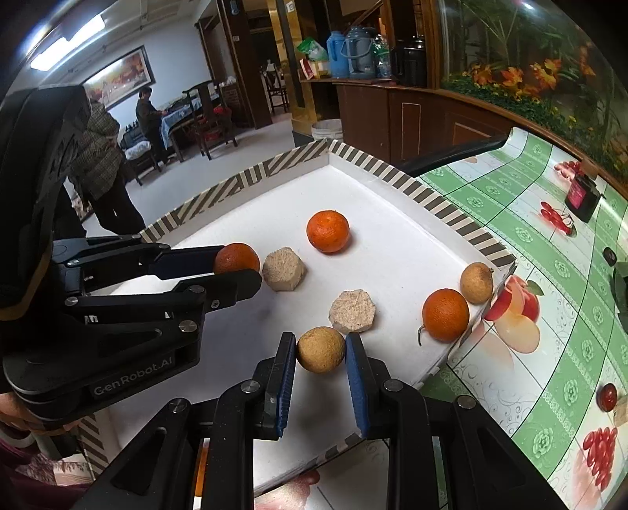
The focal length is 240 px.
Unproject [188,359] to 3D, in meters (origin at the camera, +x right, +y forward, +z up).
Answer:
(-0.049, 0.080, -0.031)

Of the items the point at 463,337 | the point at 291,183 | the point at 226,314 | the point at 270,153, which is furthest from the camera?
the point at 270,153

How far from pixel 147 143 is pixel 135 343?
3723 millimetres

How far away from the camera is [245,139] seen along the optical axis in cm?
268.0

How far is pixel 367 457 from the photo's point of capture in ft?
0.345

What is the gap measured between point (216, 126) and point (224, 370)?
3182 millimetres

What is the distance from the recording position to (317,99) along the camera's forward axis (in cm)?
150.1

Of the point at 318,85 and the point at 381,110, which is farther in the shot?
the point at 318,85

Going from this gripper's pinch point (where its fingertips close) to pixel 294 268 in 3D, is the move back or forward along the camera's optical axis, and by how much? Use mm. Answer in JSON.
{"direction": "forward", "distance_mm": 33}

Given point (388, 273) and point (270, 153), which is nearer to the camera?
point (388, 273)

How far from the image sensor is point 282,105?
3.355 m

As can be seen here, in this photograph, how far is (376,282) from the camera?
0.552 ft

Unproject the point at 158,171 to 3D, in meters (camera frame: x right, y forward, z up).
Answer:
(-2.305, 2.747, 1.578)

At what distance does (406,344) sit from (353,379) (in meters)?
0.061

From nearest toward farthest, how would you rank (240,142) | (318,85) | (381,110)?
1. (381,110)
2. (318,85)
3. (240,142)

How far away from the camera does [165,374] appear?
70 mm

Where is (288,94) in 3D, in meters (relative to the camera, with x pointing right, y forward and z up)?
(-0.241, 1.697, 1.650)

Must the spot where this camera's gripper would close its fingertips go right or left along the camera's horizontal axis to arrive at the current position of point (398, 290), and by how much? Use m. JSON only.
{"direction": "right", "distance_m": 0.056}

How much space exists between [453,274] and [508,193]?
0.628 feet

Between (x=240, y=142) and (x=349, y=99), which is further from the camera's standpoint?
(x=240, y=142)

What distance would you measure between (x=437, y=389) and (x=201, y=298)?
140 mm

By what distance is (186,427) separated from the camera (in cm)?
5.7

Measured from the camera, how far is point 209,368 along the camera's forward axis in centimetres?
14.5

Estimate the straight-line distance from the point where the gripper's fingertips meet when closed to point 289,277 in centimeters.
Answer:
5.2

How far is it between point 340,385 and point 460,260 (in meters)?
0.131

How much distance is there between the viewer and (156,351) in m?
0.066

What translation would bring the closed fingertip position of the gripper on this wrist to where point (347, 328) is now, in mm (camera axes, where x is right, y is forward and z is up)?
(17, 8, 8)
